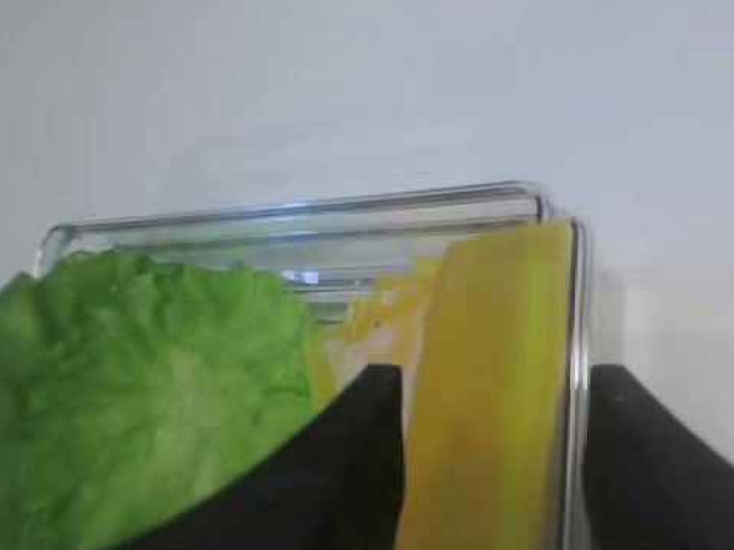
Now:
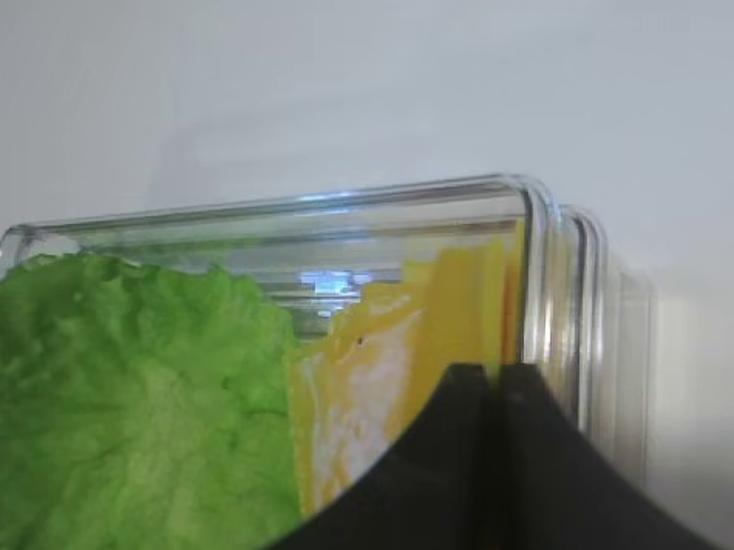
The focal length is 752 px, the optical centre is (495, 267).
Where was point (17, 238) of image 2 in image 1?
[60, 236]
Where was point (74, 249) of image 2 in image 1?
[109, 246]
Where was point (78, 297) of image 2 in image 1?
[113, 289]
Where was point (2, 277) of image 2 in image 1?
[47, 271]
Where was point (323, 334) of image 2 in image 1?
[339, 321]
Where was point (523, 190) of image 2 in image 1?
[536, 195]
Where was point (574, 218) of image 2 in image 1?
[571, 221]
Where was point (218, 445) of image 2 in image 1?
[241, 421]
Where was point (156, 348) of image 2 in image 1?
[182, 336]
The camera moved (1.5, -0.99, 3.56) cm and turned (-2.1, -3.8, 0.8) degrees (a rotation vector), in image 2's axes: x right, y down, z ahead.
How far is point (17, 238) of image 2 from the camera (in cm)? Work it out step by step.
In image 1: (60, 236)
Lens distortion: small
Corrected for the turn = (60, 236) rotated by (2.1, 3.8, -0.8) degrees = (123, 215)
Disparity in x = 123 - 17 = 106 px
Pixels from centre = 123 - 495 = -372 px
Depth = (focal length · move right - pixels from centre · move ahead) / disparity = (752 · 1.5 - (-372) · 3.56) / 106 = (1128 - (-1324.32)) / 106 = 2452.32 / 106 = 23.1 cm
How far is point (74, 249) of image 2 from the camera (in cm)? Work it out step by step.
In image 1: (109, 246)
Lens distortion: small
Corrected for the turn = (109, 246) rotated by (2.1, 3.8, -0.8) degrees = (169, 224)
Disparity in x = 169 - 74 = 95 px
Pixels from centre = 169 - 495 = -326 px
Depth = (focal length · move right - pixels from centre · move ahead) / disparity = (752 · 1.5 - (-326) · 3.56) / 95 = (1128 - (-1160.56)) / 95 = 2288.56 / 95 = 24.1 cm
